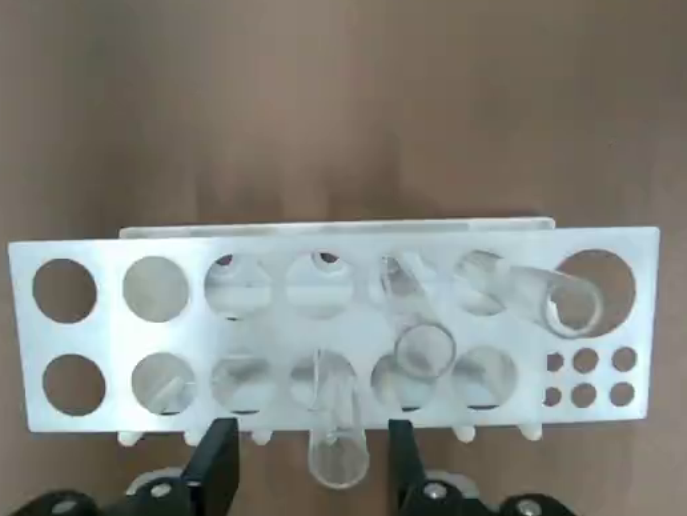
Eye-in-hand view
[request] Estimate the camera's range to the spot at (320,318).
[reply] Around 17.7cm.
[request] What's the front-to-back distance from the spot at (402,451) to the spot at (68,118), relative to the camera?
[reply] Around 13.9cm.
[request] Please tell me the depth of the spot at (12,147) as seen from the camera.
[reply] Around 26.5cm.
